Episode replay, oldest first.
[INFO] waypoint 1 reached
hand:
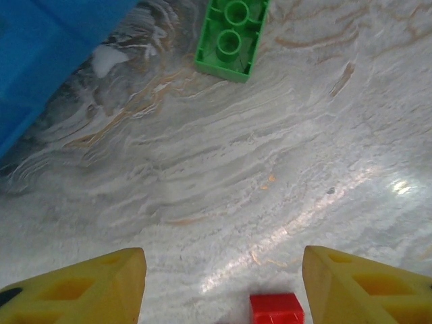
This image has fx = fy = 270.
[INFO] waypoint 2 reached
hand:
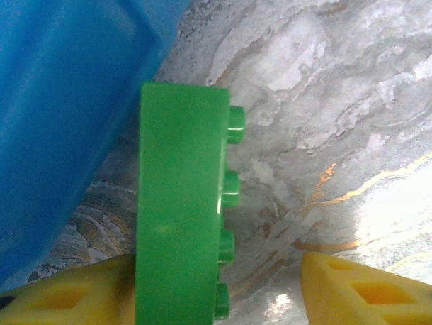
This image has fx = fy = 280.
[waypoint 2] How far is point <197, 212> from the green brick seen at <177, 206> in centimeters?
0.5 centimeters
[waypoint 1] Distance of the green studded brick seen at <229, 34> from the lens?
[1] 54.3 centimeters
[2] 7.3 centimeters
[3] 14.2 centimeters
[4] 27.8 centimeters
3
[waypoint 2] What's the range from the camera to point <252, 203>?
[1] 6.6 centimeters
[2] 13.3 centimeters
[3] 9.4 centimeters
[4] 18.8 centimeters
3
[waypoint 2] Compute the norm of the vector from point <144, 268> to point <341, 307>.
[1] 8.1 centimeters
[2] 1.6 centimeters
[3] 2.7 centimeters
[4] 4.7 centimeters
4
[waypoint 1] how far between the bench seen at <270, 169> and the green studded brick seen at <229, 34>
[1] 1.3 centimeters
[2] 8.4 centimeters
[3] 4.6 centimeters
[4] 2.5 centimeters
2
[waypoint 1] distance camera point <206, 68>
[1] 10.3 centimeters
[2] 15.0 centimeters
2
